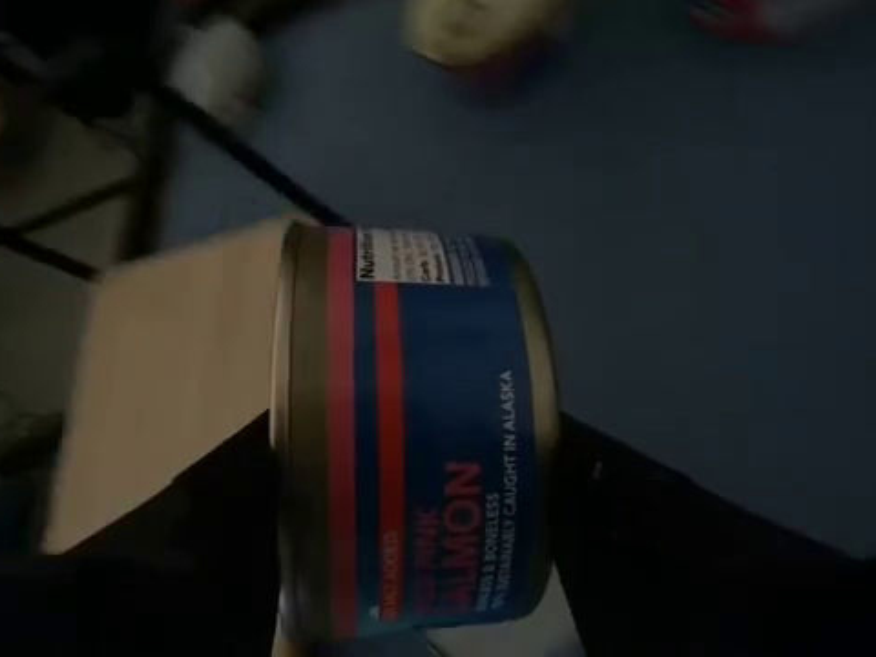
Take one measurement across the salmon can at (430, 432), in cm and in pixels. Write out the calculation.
True size ≈ 4.2 cm
Endpoints: (272, 432), (557, 432)
Apparent size = 557 − 272 = 285 px
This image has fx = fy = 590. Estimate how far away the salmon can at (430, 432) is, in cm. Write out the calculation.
Distance = focal length × true size ÷ apparent size = 590 × 4.2 ÷ 285 = 8.7 cm
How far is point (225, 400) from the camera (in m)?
0.316
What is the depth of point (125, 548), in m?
0.057
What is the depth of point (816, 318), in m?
0.215
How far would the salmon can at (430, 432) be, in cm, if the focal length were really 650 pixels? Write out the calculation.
Distance = focal length × true size ÷ apparent size = 650 × 4.2 ÷ 285 = 9.6 cm
